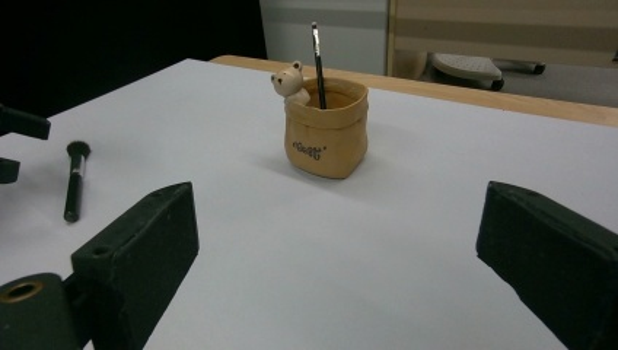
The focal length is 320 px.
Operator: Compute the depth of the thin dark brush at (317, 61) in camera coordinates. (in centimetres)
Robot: Around 31.7 centimetres.
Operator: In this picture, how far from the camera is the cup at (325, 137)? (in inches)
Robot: I'd say 11.1 inches.
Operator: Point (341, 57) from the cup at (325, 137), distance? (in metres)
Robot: Just about 1.445 metres.
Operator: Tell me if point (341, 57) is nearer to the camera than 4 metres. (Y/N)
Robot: Y
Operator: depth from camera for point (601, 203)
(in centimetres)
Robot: About 25.5 centimetres from the camera.
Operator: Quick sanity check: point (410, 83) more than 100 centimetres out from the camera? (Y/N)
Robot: N
